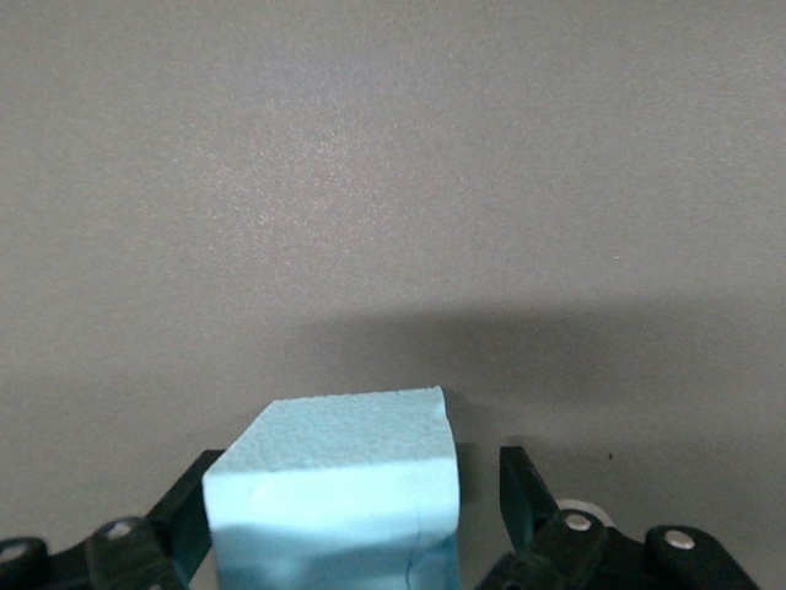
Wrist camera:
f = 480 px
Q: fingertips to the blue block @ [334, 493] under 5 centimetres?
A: No.
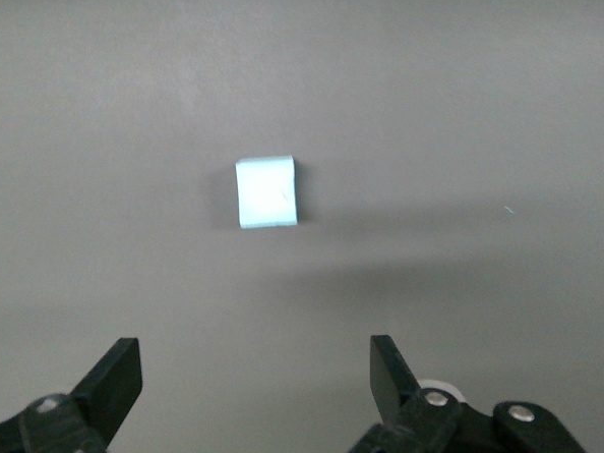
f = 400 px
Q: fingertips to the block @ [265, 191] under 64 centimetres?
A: Yes.
